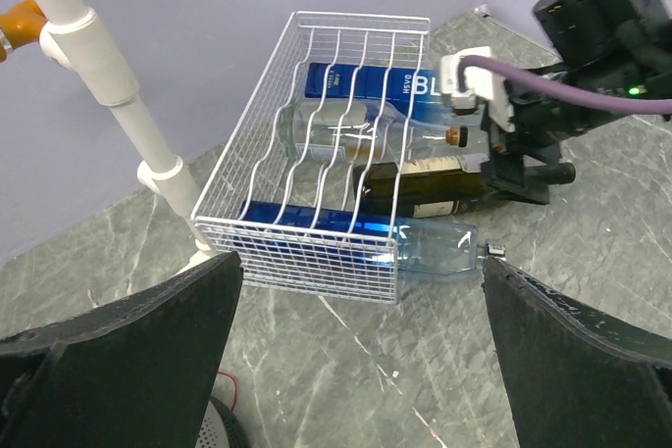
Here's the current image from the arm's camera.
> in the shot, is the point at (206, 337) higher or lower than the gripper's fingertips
lower
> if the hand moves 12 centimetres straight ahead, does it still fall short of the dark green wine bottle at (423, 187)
yep
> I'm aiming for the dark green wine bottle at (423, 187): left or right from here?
right
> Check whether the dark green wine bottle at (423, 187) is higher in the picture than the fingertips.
yep
